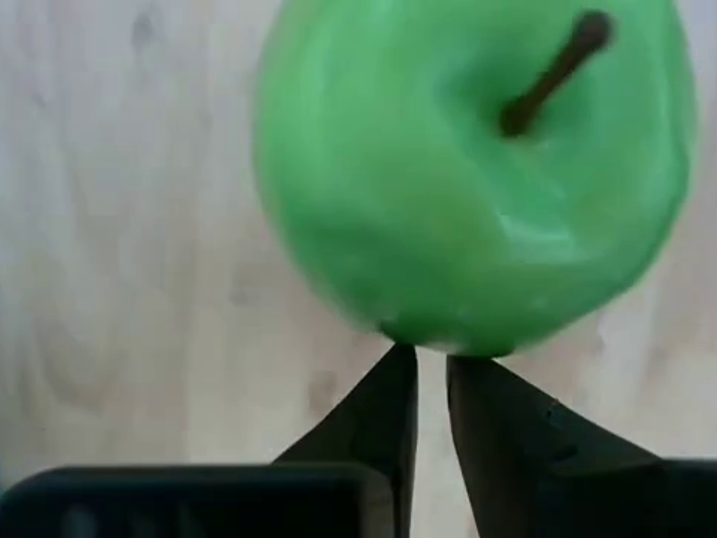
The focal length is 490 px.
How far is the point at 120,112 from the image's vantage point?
0.132 meters

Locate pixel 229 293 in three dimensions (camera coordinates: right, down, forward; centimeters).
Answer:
(-3.7, 0.7, 14.3)

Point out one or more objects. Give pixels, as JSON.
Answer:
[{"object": "green apple", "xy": [471, 165]}]

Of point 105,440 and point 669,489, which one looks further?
point 105,440

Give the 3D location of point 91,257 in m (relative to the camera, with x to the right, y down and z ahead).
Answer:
(-0.075, -0.003, 0.139)

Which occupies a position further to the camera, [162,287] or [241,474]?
[162,287]

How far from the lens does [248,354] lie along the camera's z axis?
14.6 centimetres

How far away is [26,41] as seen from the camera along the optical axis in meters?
0.127

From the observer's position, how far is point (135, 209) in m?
0.137

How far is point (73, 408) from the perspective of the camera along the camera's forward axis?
148 mm

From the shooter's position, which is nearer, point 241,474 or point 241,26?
point 241,474

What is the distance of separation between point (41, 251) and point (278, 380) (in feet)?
0.247

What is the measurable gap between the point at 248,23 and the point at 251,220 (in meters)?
0.052

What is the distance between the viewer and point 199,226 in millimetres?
138

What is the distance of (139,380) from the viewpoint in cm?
14.7

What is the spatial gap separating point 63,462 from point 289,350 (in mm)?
78

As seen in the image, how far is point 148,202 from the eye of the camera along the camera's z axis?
0.137 meters

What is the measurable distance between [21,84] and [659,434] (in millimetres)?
219
